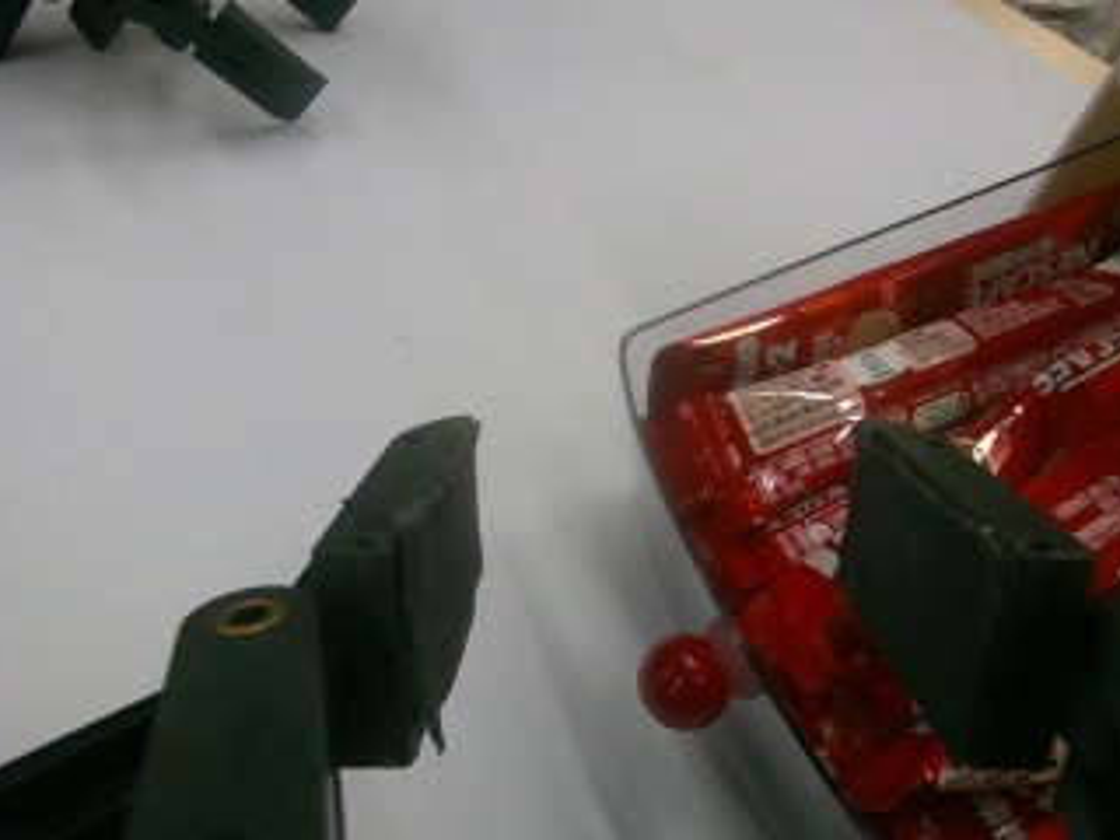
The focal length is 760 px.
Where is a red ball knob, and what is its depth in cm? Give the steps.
Pixel: (680, 680)
Edge pixels: (662, 642), (704, 727)
Apparent size = √((704 - 662)² + (727 - 642)²) = 95 px
Physical size ≈ 1.7 cm
Distance = focal length · physical size / apparent size = 760 · 1.7 / 95 = 13.6 cm
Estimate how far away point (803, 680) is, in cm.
12.7
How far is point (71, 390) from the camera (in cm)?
20.8
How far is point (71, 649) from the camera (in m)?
0.166
